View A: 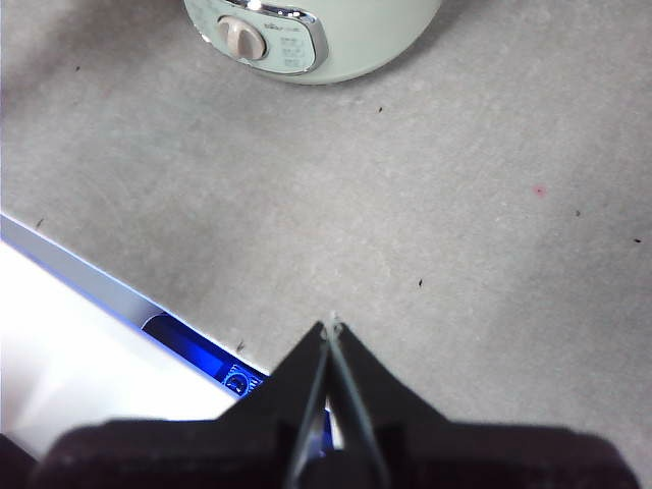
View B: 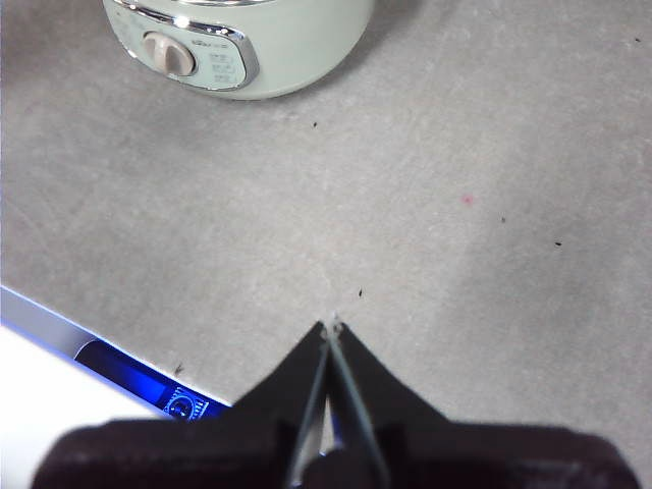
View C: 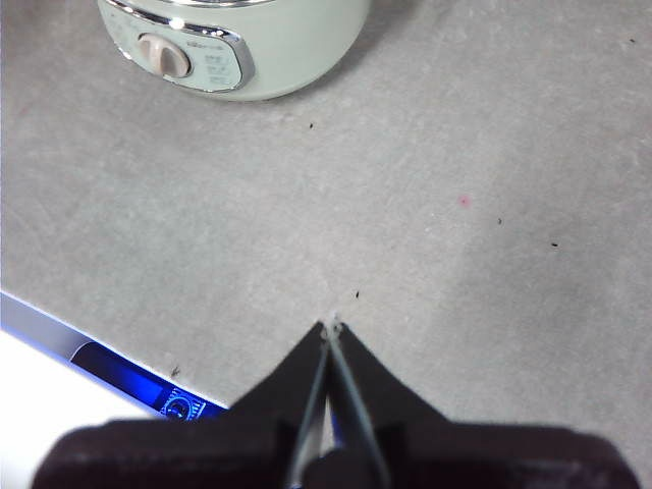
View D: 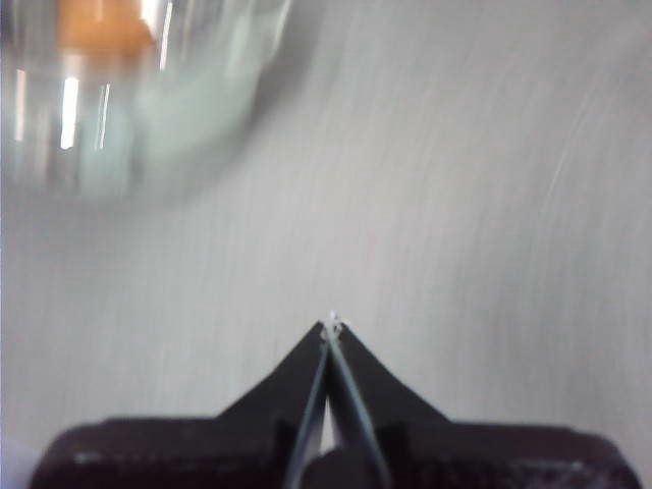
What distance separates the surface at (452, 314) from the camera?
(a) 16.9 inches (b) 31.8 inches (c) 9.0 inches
a

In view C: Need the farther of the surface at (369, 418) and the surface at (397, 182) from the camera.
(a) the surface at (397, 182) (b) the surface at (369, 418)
a

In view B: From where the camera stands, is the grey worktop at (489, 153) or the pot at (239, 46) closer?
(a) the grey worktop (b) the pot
b

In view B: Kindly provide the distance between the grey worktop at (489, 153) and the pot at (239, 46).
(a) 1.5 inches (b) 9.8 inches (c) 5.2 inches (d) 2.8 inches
b

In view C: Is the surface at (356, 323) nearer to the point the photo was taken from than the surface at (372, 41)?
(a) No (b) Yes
b

